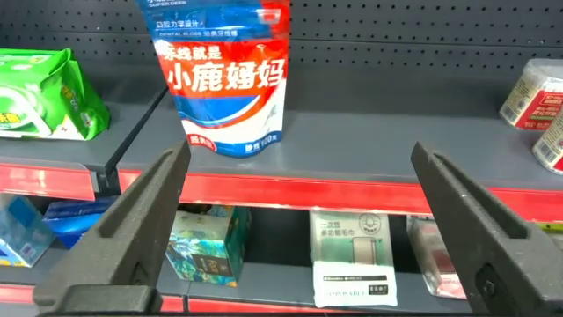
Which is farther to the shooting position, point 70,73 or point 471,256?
point 70,73

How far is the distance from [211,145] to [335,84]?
0.833ft

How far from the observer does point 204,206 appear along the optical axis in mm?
547

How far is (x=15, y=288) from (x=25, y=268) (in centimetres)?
5.2

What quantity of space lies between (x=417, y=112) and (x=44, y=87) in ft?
1.613

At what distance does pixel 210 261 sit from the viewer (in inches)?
21.43

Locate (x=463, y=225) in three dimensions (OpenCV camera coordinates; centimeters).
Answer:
(6.0, 2.0, 9.3)

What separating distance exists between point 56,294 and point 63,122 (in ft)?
1.253

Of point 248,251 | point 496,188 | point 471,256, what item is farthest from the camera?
point 248,251

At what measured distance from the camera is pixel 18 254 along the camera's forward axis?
0.705 m

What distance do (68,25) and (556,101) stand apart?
78.3 centimetres

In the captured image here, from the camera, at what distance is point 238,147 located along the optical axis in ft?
1.128

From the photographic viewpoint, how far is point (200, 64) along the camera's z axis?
12.07 inches

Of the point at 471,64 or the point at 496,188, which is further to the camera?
the point at 471,64

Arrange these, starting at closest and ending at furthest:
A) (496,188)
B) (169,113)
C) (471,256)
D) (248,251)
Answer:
1. (471,256)
2. (496,188)
3. (169,113)
4. (248,251)

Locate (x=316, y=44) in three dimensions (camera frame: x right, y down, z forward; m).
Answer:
(0.065, -0.217, 0.513)

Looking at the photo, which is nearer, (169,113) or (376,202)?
(376,202)

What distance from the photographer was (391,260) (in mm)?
603

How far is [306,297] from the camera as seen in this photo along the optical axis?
0.605 metres

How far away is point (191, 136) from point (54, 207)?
501 mm

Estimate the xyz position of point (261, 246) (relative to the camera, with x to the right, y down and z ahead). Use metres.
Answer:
(-0.044, 0.195, 0.690)

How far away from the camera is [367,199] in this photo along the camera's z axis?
12.92 inches

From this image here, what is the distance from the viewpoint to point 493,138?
390 mm
